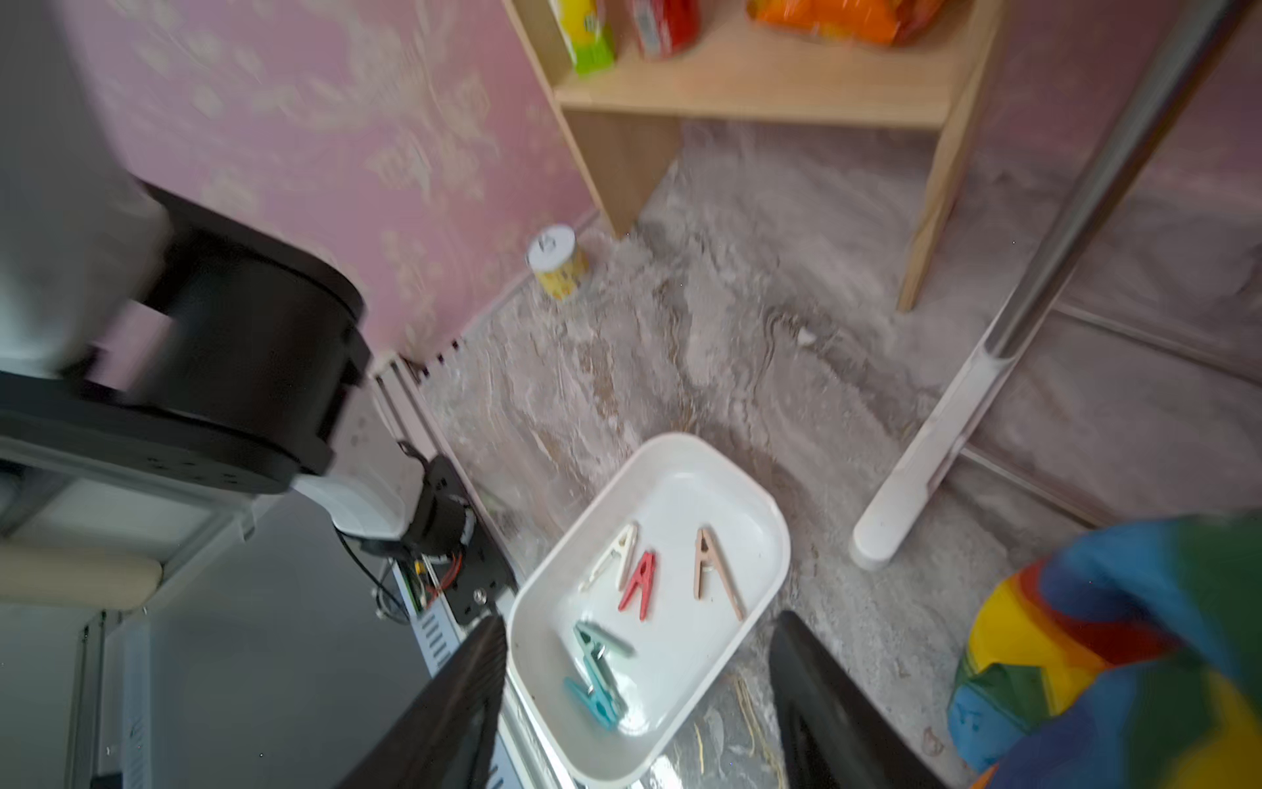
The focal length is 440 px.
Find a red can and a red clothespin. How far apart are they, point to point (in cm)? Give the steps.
Red can: pixel (668, 39), depth ≈ 41.4 cm
Red clothespin: pixel (641, 579), depth ≈ 42.0 cm
Offset across the image ≈ 47.4 cm
Depth offset = 42.0 - 41.4 = 0.6 cm
Total distance = sqrt(offset across the image^2 + depth offset^2) = sqrt(47.4^2 + 0.6^2) = 47.4 cm
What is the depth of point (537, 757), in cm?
38.7
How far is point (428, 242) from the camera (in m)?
0.642
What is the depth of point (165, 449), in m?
0.159
